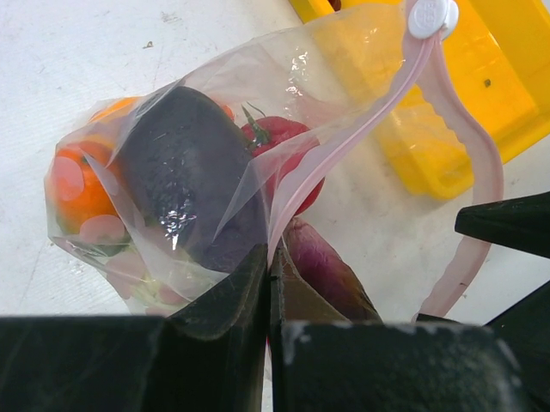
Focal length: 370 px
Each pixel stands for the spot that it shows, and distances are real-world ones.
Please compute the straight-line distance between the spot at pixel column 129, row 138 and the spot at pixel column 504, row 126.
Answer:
0.430 m
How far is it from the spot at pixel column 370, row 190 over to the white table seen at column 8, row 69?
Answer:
0.371 m
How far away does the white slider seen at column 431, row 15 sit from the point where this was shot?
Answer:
0.133 m
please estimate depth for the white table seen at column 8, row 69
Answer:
0.351 m
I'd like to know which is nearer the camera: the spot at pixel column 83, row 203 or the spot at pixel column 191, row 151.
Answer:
the spot at pixel column 191, row 151
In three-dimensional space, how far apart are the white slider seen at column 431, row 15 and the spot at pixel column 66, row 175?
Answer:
0.212 m
